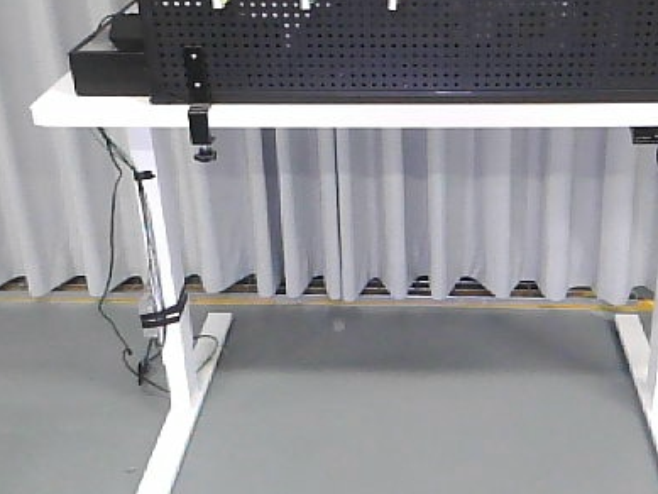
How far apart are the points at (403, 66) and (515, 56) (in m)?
0.17
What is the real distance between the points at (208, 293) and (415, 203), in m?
0.63
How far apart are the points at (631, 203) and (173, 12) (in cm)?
126.4
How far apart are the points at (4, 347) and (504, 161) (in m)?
1.37
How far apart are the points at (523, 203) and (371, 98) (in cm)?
96.0
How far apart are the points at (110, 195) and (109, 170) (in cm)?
7.6
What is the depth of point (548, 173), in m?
2.07
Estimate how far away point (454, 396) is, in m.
1.94
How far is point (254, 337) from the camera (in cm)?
215.6
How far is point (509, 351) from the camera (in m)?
2.09
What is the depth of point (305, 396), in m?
1.93
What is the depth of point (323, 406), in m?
1.90
